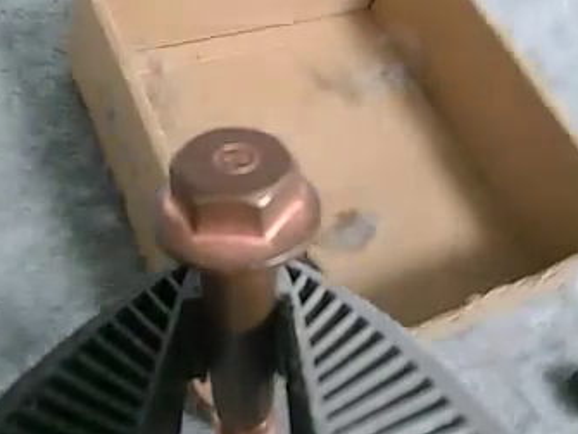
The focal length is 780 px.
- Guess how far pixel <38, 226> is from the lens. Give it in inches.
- 10.8 in
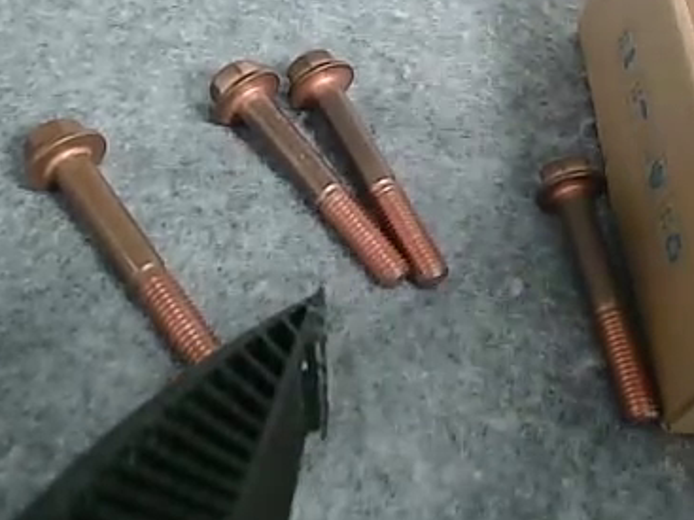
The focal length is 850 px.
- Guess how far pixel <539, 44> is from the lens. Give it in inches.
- 11.5 in
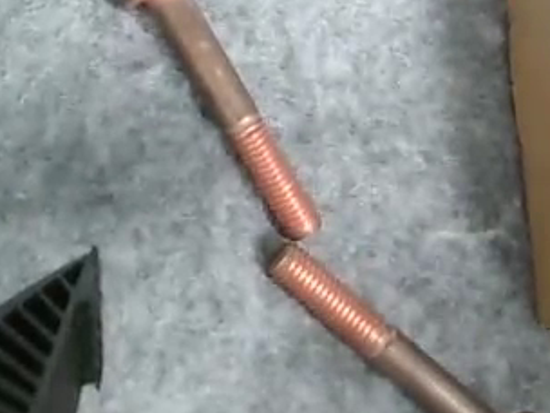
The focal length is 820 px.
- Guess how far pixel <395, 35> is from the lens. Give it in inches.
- 9.0 in
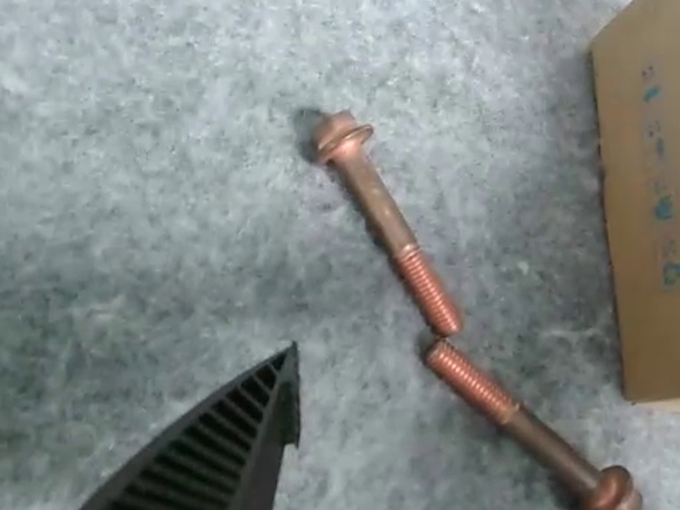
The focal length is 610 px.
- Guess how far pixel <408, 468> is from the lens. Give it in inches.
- 6.8 in
